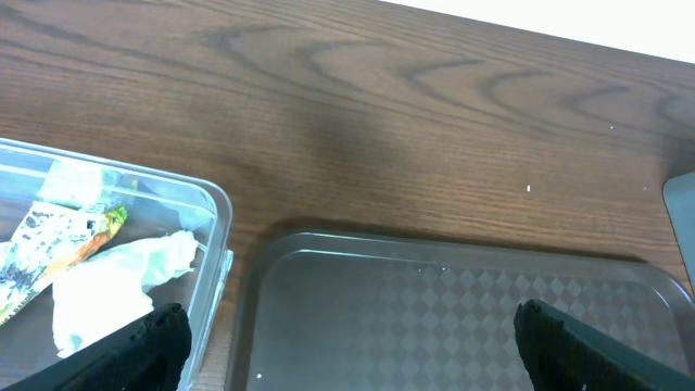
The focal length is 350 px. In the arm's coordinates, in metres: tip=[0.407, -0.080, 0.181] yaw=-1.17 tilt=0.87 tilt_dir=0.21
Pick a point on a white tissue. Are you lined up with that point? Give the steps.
White tissue: at (102, 300)
Spot straight below the gripper: (294, 333)
Offset right in the picture ≈ -0.127 m
Offset up in the picture ≈ 0.018 m
Picture right, in the arm's axes = (cos(yaw), sin(yaw)) = (cos(-1.17), sin(-1.17)) = (0.390, -0.921)
Picture up, in the arm's axes = (-sin(yaw), cos(yaw)) = (0.921, 0.390)
Move = offset right × picture right + offset up × picture up = -0.127 × (0.390, -0.921) + 0.018 × (0.921, 0.390) = (-0.033, 0.124) m
Goal = tip + move = (0.407, -0.080) + (-0.033, 0.124) = (0.374, 0.044) m
Distance to move = √((-0.033)² + 0.124²) = 0.128 m
Lined up (within 0.02 m)? 0.128 ≥ 0.02, so no
